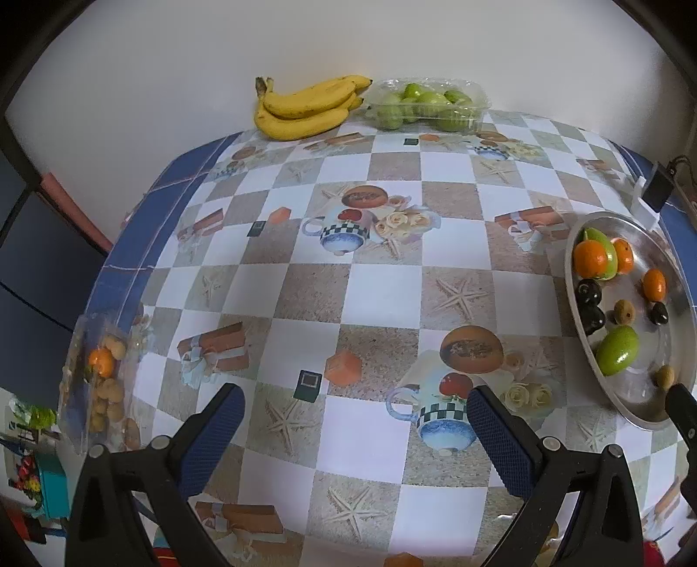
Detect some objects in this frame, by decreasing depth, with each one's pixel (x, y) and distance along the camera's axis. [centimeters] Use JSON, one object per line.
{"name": "yellow banana bunch", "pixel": [319, 108], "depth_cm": 35.1}
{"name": "green fruit", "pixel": [412, 90], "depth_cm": 34.1}
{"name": "green fruit", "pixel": [389, 114], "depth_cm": 32.8}
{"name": "green fruit", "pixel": [454, 96], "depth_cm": 32.6}
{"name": "green fruit", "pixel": [408, 107], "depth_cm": 31.1}
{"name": "green fruit", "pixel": [452, 120], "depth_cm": 30.7}
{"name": "green fruit", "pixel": [431, 103], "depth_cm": 29.8}
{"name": "clear plastic fruit container", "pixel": [458, 106], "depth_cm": 28.3}

